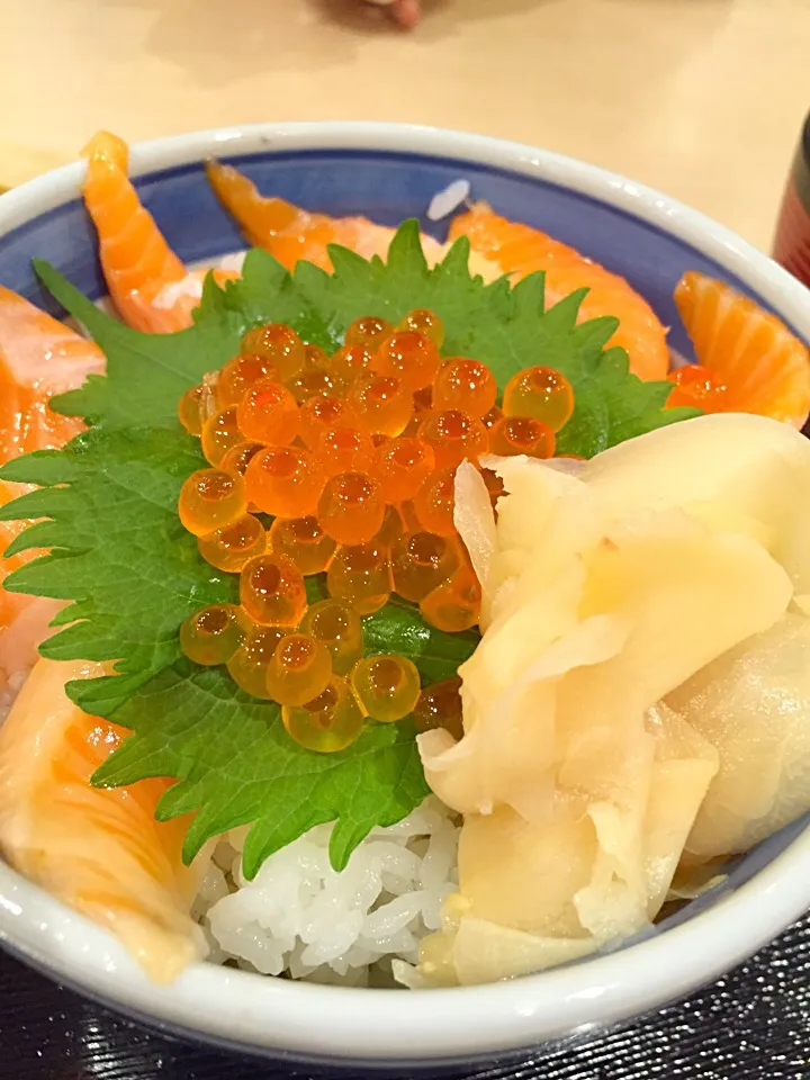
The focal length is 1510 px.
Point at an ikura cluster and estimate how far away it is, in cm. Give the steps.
Pixel: (347, 510)
Edge pixels: (289, 732), (411, 314)
Size in pixels = sqrt((411 - 289)^2 + (732 - 314)^2) = 435 px
True size: about 4.4 cm
Distance = focal length * true size / size in pixels = 1510 * 4.4 / 435 = 15.3 cm
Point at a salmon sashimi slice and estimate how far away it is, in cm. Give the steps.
Pixel: (307, 226)
Edge pixels: (217, 197), (494, 278)
Size in pixels = sqrt((494 - 217)^2 + (278 - 197)^2) = 289 px
True size: about 3.8 cm
Distance = focal length * true size / size in pixels = 1510 * 3.8 / 289 = 19.9 cm
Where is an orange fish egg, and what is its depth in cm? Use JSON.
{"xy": [325, 719], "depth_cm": 14.4}
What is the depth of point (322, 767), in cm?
14.5
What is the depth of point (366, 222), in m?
0.203
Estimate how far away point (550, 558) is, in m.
0.136
